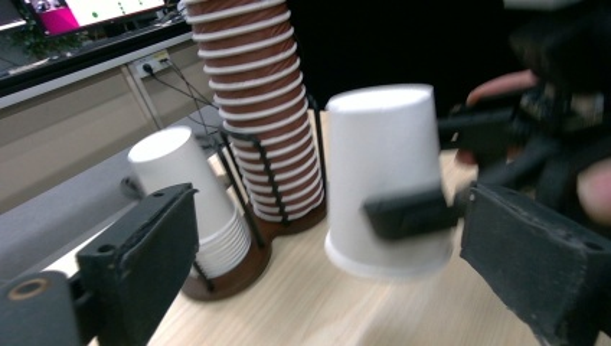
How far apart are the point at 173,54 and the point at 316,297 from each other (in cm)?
157.2

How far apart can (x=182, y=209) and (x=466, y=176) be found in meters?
0.358

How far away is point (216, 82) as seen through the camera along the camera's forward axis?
0.279m

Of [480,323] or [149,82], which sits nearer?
[480,323]

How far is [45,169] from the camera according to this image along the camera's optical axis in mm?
1326

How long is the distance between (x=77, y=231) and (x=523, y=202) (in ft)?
6.540

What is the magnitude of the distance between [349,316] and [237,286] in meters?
0.108

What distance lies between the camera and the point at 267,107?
0.278m

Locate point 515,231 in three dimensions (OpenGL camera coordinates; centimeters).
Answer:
(4.8, -1.3, -7.2)

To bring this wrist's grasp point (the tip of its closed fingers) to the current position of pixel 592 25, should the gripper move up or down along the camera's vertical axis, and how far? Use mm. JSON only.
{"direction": "up", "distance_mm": 63}

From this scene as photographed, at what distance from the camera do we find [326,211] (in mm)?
360

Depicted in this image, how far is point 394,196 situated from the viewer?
147 millimetres

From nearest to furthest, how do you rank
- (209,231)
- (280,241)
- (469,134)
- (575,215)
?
(575,215) → (469,134) → (209,231) → (280,241)

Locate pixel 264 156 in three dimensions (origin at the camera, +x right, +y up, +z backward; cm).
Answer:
(-3.8, 1.6, -29.1)

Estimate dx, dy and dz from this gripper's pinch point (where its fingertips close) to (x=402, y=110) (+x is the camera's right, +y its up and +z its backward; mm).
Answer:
(35, 37, -31)

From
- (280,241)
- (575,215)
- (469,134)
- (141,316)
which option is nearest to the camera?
(141,316)

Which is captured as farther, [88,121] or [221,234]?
[88,121]

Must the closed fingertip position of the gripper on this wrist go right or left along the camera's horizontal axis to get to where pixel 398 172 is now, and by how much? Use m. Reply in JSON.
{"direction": "right", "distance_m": 0.035}

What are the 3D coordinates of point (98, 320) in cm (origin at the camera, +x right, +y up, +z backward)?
(-4.1, -2.9, -6.1)

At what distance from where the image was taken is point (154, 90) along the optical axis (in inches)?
59.71

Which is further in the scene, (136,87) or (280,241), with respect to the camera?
(136,87)

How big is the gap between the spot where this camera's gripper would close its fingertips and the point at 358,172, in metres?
0.044

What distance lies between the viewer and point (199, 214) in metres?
0.272

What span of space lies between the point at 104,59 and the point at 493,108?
1.089 meters

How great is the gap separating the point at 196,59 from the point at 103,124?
55.1 centimetres

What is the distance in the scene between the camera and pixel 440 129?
200 millimetres

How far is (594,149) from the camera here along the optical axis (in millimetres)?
116
